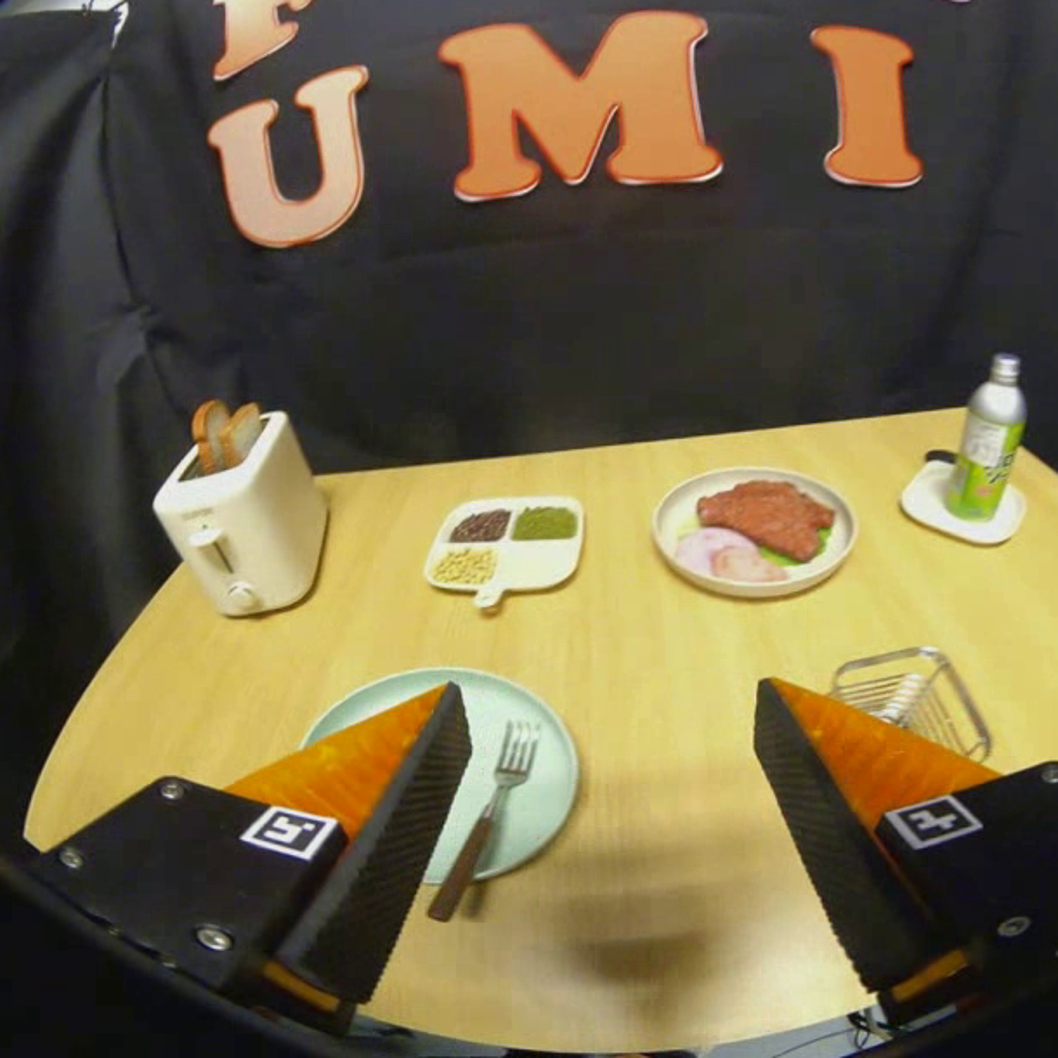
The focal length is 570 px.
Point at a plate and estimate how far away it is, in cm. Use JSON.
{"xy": [675, 521], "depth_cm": 57.6}
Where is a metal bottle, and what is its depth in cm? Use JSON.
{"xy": [999, 404], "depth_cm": 43.4}
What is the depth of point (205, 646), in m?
0.440
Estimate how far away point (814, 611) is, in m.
0.436
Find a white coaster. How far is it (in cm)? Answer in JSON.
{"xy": [921, 495], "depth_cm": 55.4}
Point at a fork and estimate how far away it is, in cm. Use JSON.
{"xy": [521, 734], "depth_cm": 34.3}
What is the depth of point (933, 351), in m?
0.746
